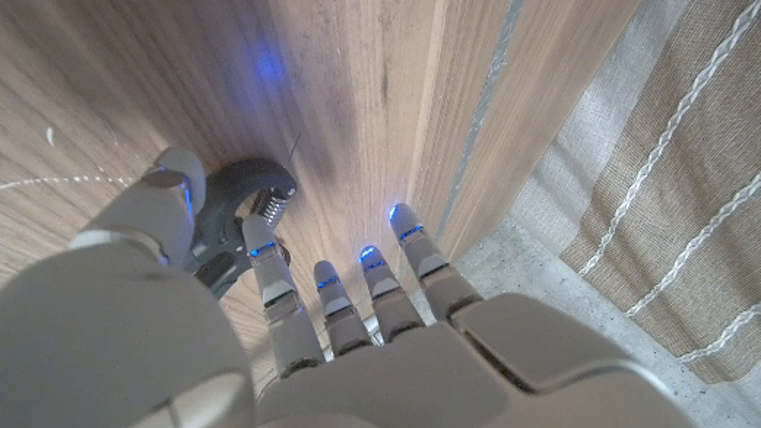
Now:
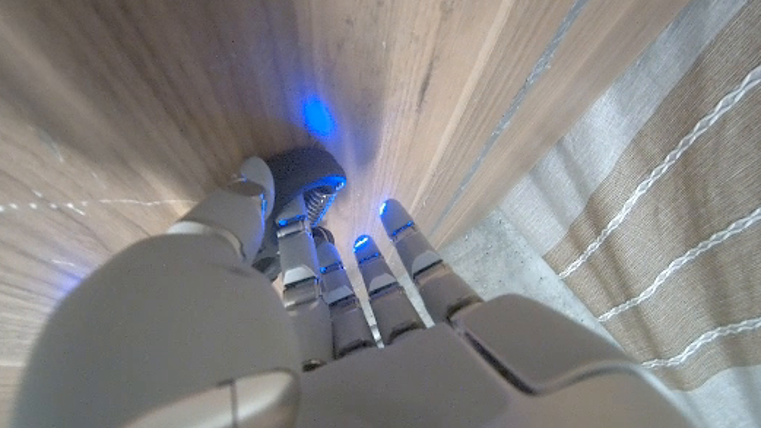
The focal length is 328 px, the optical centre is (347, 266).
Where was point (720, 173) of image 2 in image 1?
[713, 145]
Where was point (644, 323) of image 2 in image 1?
[674, 311]
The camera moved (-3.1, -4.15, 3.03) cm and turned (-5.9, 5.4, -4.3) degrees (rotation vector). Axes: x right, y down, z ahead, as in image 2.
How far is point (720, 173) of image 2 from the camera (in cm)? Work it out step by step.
Same point in image 1: (713, 145)
Lens distortion: small, but non-square pixels can throw off triangulation
Estimated depth ~ 38.3 cm
